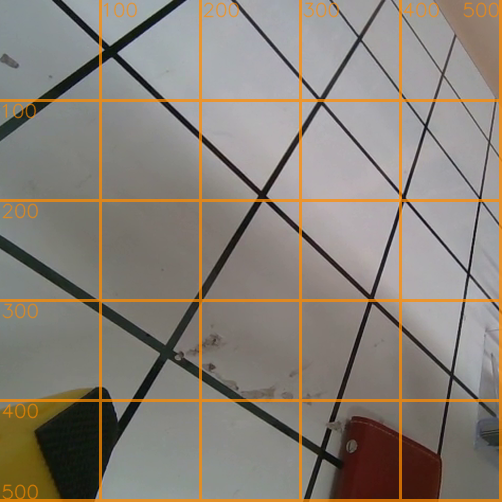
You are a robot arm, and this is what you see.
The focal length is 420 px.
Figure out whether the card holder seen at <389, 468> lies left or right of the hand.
right
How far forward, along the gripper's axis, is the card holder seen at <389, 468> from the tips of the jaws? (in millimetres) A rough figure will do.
87 millimeters
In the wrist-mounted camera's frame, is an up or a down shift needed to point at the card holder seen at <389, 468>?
down
